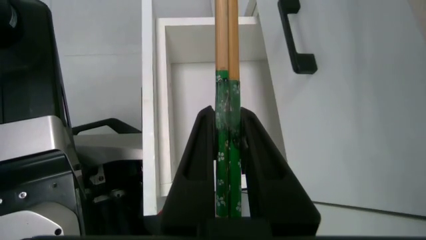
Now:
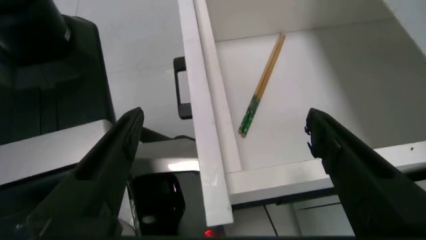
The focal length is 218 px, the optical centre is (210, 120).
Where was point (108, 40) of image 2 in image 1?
[85, 19]
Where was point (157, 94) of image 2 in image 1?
[132, 81]
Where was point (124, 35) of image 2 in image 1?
[102, 16]
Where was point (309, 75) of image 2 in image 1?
[246, 101]
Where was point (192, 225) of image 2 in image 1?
hidden
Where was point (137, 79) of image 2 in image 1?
[113, 65]
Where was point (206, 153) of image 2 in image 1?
[150, 174]
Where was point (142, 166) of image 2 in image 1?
[115, 153]
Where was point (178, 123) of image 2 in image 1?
hidden
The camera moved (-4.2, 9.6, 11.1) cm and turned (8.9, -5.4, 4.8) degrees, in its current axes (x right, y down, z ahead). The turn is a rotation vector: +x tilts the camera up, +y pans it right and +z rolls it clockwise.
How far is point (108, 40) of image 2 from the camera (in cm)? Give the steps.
Match in image 1: (85, 19)
Lens distortion: small
Corrected for the turn = (85, 19) rotated by (-8.9, 5.4, -4.8) degrees = (111, 70)
Disparity in y = 70 - 40 = 30 px
Pixels from centre = 70 - 120 = -50 px
Depth = (focal length × move down - pixels from centre × move ahead) / disparity = (218 × 9.6 - (-50) × 11.1) / 30 = (2092.8 - (-555)) / 30 = 2647.8 / 30 = 88.3 cm
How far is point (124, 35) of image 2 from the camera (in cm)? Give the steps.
Match in image 1: (102, 16)
Lens distortion: small
Corrected for the turn = (102, 16) rotated by (-8.9, 5.4, -4.8) degrees = (125, 66)
Disparity in y = 66 - 35 = 31 px
Pixels from centre = 66 - 120 = -54 px
Depth = (focal length × move down - pixels from centre × move ahead) / disparity = (218 × 9.6 - (-54) × 11.1) / 31 = (2092.8 - (-599.4)) / 31 = 2692.2 / 31 = 86.8 cm
